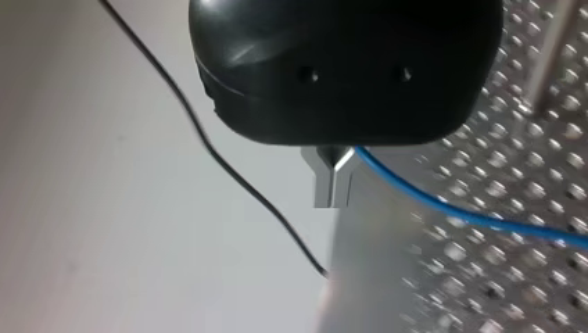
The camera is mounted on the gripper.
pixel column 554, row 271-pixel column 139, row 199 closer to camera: Pixel column 554, row 271.
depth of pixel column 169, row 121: 36.6 cm.
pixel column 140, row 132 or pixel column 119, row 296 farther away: Pixel column 140, row 132.
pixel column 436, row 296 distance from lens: 23.5 cm.
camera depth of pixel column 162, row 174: 34.6 cm.
